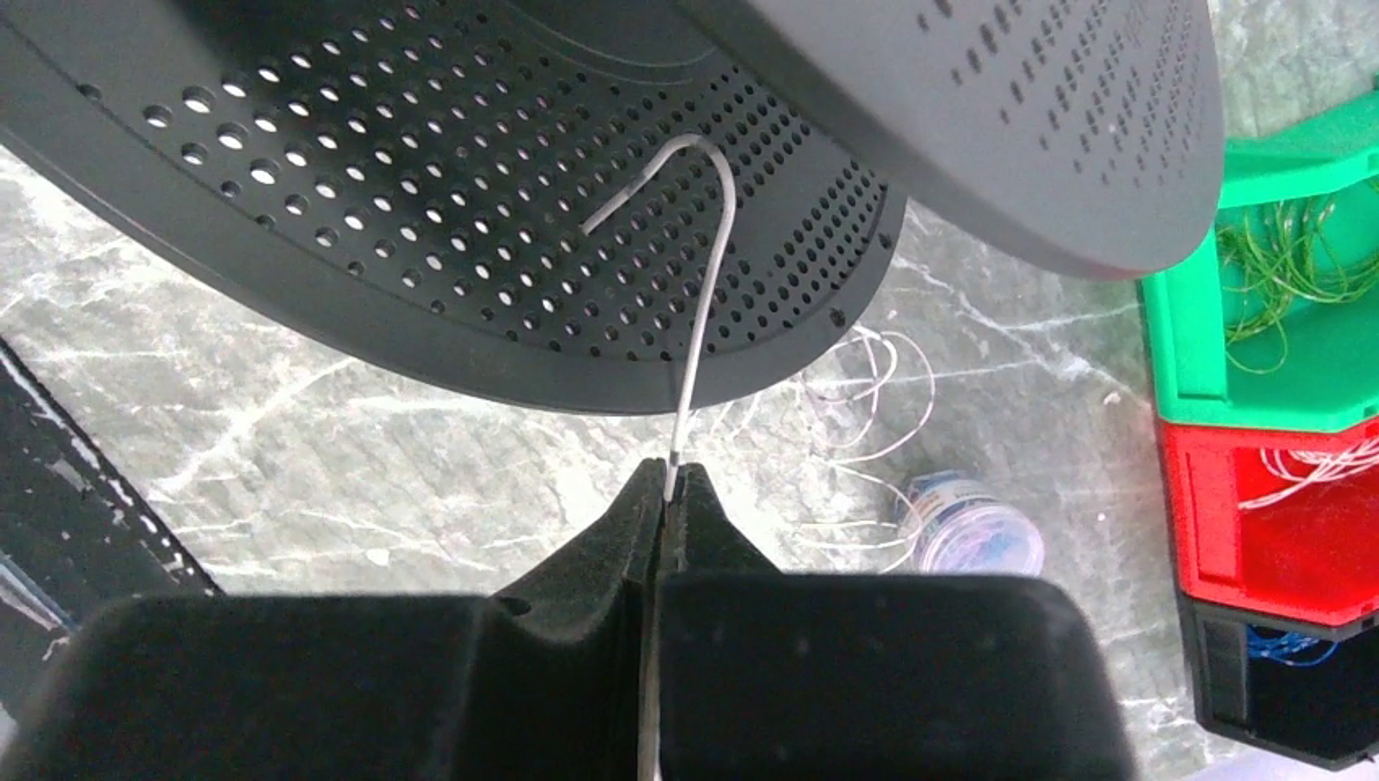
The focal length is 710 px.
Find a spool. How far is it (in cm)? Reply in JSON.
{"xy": [974, 536], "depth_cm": 34.0}
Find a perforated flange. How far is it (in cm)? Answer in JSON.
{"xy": [418, 137], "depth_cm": 9.2}
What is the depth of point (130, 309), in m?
0.283
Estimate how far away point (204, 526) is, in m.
0.322
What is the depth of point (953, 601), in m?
0.033
